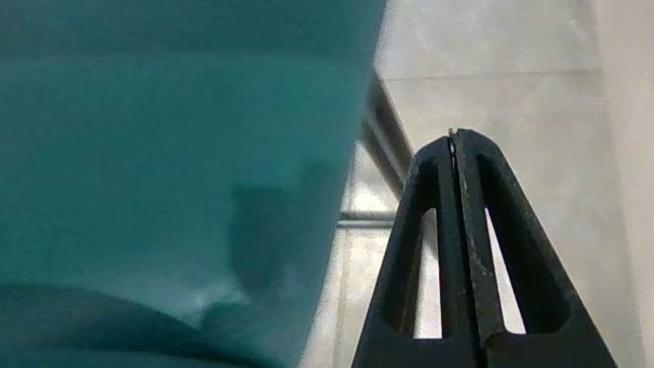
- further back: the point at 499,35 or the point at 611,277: the point at 499,35
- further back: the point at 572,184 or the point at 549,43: the point at 549,43
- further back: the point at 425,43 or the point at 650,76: the point at 425,43
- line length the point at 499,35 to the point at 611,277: 44.2 cm
